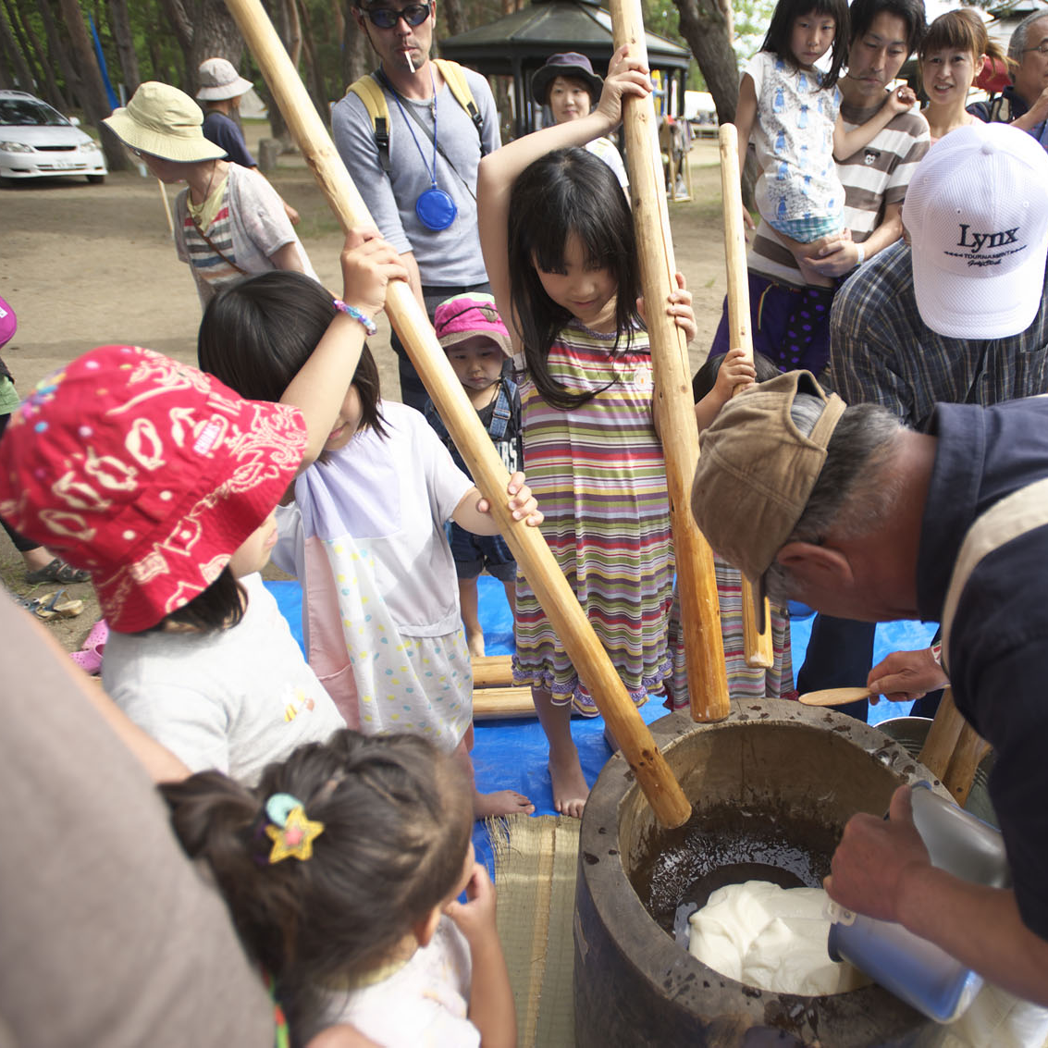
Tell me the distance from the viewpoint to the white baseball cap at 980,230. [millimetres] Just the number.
1173
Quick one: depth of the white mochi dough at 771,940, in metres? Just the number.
1.101
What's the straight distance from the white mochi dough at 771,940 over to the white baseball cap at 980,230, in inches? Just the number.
36.0
